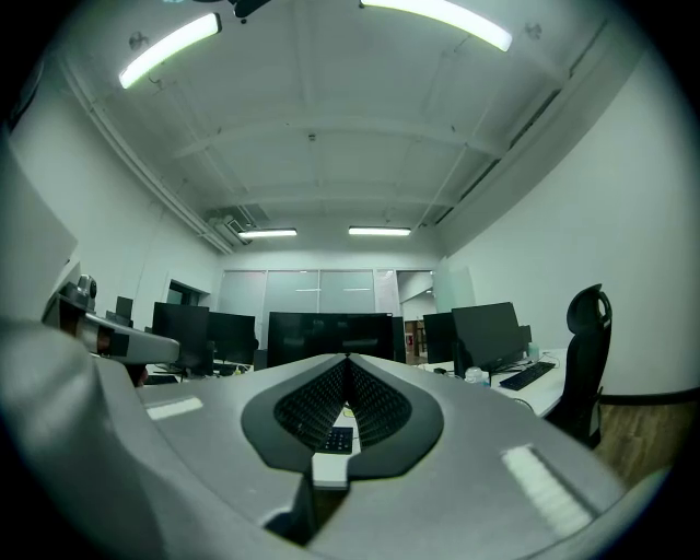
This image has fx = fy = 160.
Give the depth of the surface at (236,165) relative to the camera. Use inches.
83.0 in
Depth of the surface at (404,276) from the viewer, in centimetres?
364.2 cm
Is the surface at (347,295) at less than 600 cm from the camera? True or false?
true
